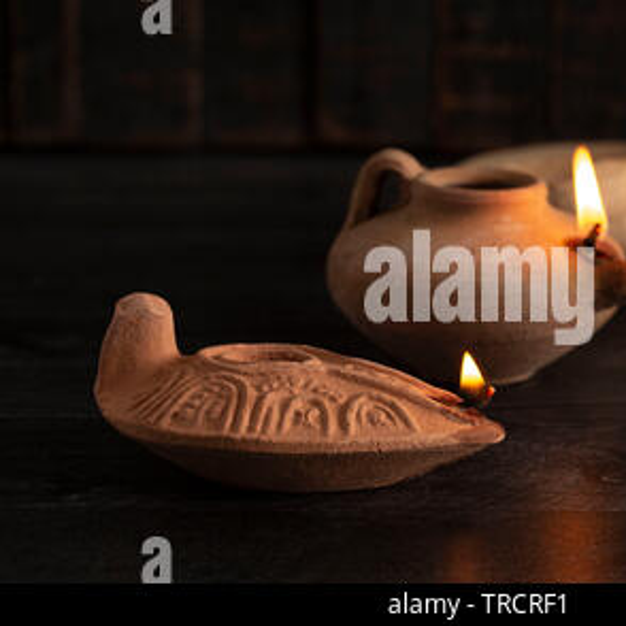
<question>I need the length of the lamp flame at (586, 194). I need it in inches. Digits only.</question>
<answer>1.0</answer>
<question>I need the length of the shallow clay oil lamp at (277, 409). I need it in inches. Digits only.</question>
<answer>3.9</answer>
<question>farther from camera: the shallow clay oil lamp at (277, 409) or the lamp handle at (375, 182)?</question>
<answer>lamp handle</answer>
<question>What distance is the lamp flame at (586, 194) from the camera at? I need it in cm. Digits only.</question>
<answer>68.8</answer>
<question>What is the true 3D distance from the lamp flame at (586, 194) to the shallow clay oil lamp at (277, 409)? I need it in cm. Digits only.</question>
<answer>14.2</answer>
